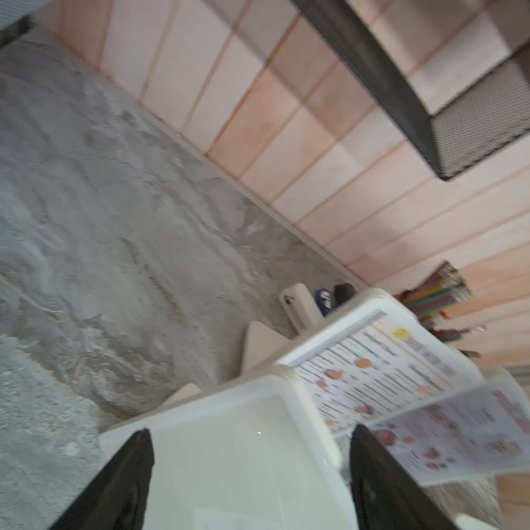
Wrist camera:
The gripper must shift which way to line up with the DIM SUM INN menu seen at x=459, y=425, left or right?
Right, no doubt.
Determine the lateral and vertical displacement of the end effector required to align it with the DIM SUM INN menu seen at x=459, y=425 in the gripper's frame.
It's 0.262 metres right and 0.242 metres down in the gripper's frame.
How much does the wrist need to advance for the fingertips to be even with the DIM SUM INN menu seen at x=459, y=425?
It's 0.187 metres.
